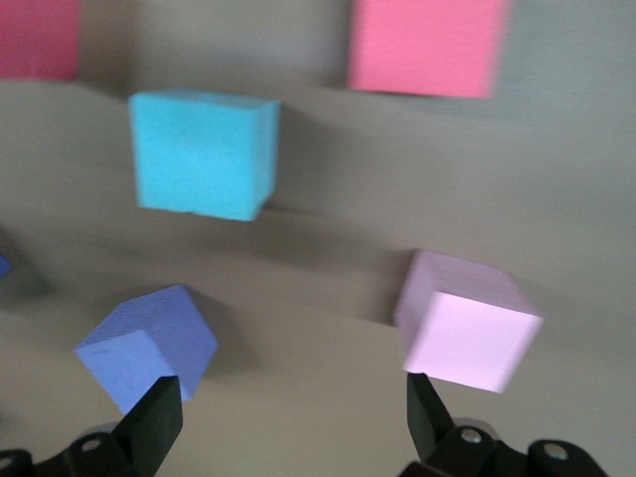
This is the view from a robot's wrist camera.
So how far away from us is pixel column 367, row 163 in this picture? 25.0 cm.
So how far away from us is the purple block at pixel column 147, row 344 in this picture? 25.5 cm.
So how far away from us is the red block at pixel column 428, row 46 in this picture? 17.0 cm.
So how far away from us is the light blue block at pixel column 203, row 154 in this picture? 19.9 cm.
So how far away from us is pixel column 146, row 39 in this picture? 23.2 cm.
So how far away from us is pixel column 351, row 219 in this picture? 26.6 cm.
